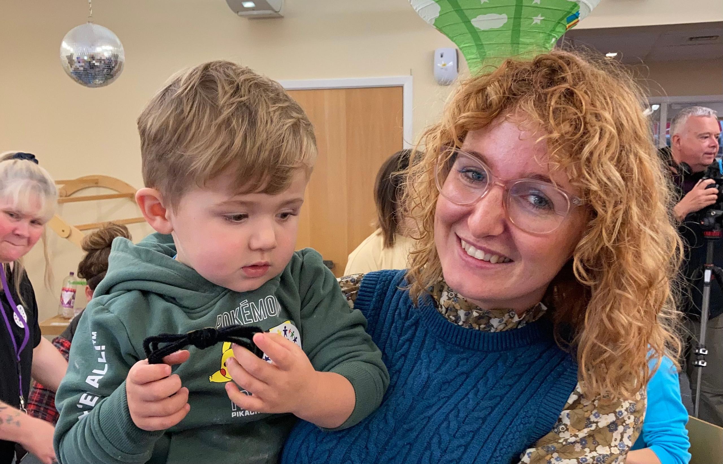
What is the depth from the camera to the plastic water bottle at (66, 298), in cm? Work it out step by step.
Edge pixels: (70, 272), (66, 318)
Physical size across the view ~ 37.6 cm
Apparent size = sqrt((70 - 66)**2 + (318 - 272)**2) = 46 px
Focal length ~ 580 px
Depth = focal length * physical size / apparent size = 580 * 37.6 / 46 = 474.1 cm
